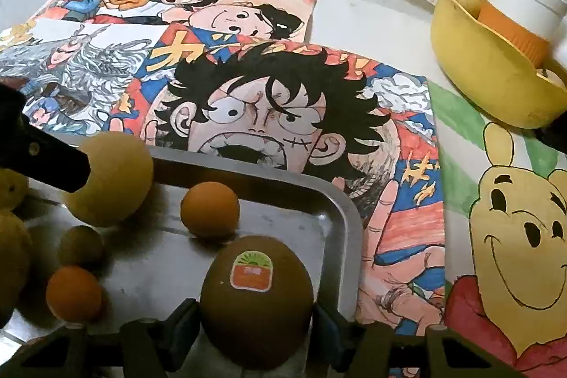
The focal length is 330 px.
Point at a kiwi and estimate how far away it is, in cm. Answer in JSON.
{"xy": [256, 295], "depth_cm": 12.5}
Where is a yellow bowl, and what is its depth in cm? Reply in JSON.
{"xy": [479, 61], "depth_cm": 21.7}
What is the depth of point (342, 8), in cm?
33.0
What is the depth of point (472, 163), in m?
0.243
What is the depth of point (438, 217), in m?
0.193
